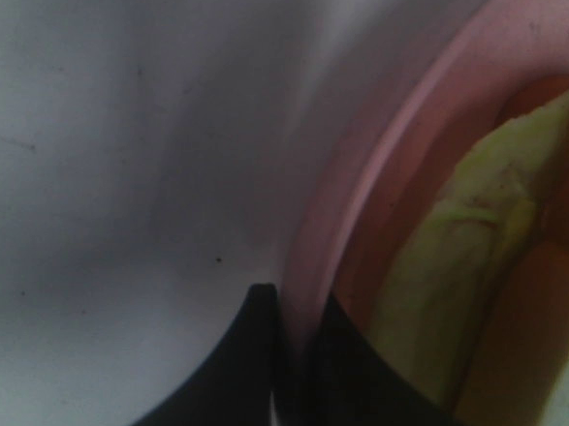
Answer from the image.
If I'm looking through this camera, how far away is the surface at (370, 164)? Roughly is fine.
86 mm
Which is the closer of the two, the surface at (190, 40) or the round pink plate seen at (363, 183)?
the round pink plate seen at (363, 183)
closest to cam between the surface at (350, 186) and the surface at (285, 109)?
the surface at (350, 186)
